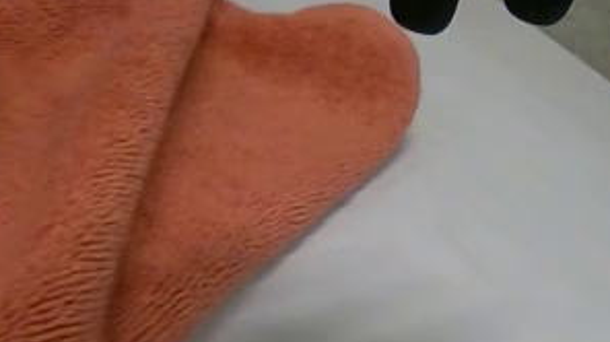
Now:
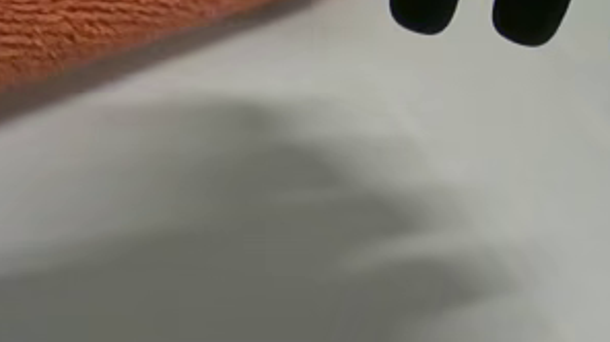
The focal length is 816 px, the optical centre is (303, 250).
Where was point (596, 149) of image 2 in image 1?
[419, 279]
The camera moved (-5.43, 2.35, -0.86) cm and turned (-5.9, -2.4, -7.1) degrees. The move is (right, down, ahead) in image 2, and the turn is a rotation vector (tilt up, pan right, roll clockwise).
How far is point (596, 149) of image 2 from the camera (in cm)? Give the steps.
Same point in image 1: (419, 279)
Lens distortion: small
Without the rotation = (419, 279) rotated by (5.9, 2.4, 7.1) degrees = (455, 211)
Shift in x = 455 - 596 = -141 px
Pixels from centre = 455 - 303 = 152 px
Depth = (focal length * move right - pixels from centre * move ahead) / shift = (816 * (-5.43) - 152 * (-0.86)) / (-141) = (-4430.88 - (-130.72)) / (-141) = -4300.16 / (-141) = 30.5 cm
